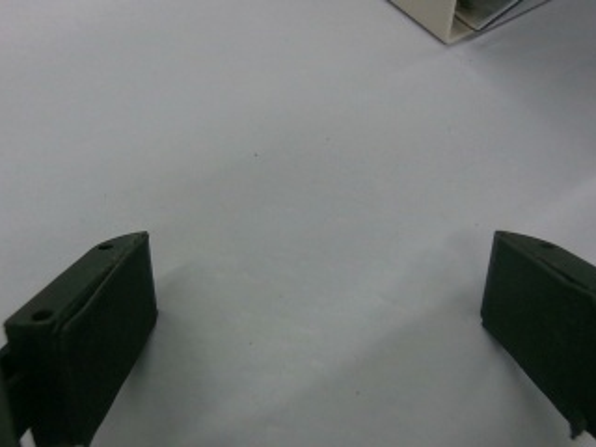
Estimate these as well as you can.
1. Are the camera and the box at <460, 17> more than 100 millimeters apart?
Yes.
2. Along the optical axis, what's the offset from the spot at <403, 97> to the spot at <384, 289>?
About -43 millimeters.
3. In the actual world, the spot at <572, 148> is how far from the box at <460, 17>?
About 84 millimeters.
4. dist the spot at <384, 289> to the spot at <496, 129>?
About 90 millimeters.
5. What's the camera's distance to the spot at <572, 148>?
About 168 millimeters.
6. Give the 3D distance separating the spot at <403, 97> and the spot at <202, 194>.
About 98 millimeters.
